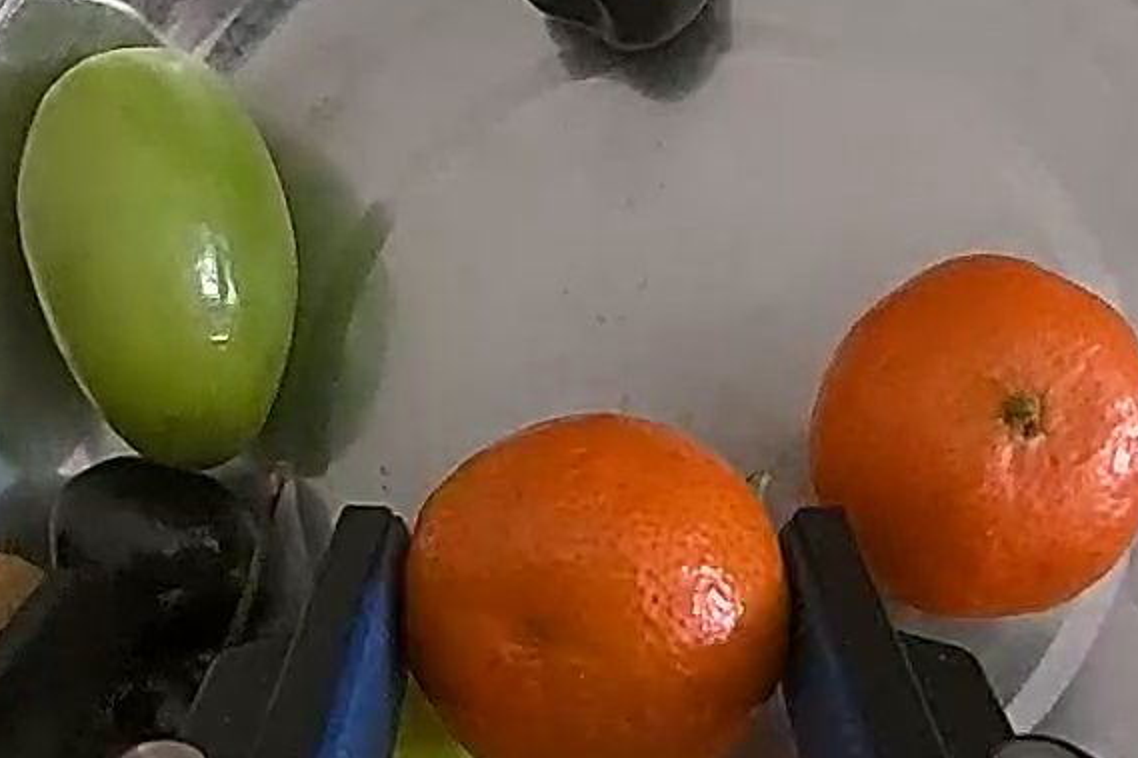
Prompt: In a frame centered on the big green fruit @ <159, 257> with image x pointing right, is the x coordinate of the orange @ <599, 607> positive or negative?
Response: positive

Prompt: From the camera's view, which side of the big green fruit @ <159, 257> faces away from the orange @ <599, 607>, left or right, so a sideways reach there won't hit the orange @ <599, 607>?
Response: left

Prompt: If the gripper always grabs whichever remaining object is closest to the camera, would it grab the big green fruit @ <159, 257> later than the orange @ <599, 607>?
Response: yes

